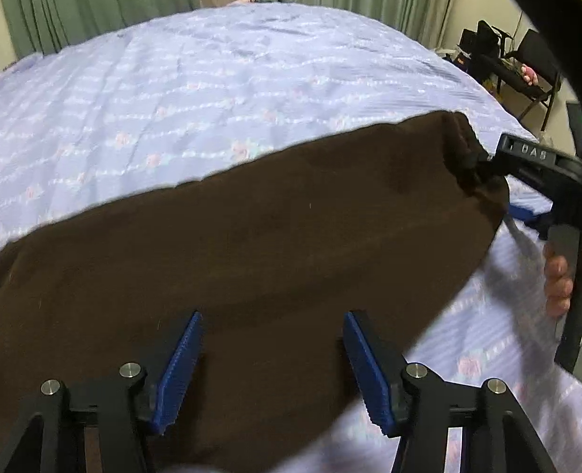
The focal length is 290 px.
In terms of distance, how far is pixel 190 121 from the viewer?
11.54 inches

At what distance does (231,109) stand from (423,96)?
30.9 cm

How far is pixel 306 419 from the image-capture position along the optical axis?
11.7 cm

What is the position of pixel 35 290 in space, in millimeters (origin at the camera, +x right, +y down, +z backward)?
(-160, 34, -127)

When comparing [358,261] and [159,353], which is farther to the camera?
[358,261]

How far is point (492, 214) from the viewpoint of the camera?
0.204 meters

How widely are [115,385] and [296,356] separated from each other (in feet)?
0.287

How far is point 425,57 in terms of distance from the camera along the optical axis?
567 mm

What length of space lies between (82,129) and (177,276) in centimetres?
29.5

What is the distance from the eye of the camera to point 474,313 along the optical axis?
18.7 cm

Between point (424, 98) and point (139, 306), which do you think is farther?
point (424, 98)

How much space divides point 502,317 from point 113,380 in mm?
256

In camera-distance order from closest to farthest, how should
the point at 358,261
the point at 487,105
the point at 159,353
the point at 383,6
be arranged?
the point at 159,353, the point at 358,261, the point at 487,105, the point at 383,6

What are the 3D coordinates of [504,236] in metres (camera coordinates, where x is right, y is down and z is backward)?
(0.212, 0.000, -0.230)

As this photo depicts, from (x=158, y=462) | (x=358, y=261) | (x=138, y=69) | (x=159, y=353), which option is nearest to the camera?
(x=159, y=353)

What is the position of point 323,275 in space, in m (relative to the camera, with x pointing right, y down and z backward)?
(0.018, 0.021, -0.159)

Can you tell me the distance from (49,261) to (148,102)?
265mm

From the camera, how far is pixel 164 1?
1290 millimetres

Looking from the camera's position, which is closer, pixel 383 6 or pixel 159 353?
pixel 159 353

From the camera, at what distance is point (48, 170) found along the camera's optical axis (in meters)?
0.242

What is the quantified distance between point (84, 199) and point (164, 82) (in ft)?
0.769

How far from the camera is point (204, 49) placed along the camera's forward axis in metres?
0.450

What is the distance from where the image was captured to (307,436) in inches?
4.51
